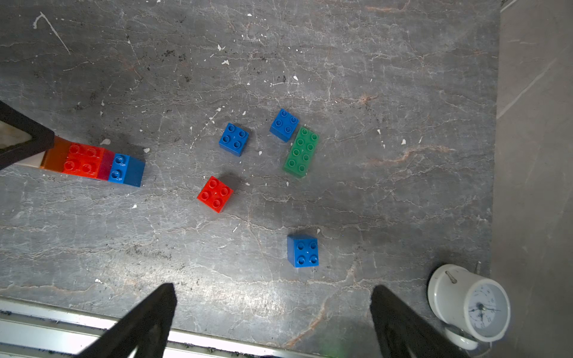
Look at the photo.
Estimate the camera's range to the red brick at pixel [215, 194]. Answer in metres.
About 0.246 metres
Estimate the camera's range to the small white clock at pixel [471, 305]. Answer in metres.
About 0.267 metres
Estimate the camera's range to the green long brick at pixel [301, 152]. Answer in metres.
About 0.289 metres
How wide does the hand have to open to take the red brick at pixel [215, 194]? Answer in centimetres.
About 3.2 centimetres
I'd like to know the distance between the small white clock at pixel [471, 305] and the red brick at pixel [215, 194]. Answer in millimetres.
About 362 millimetres
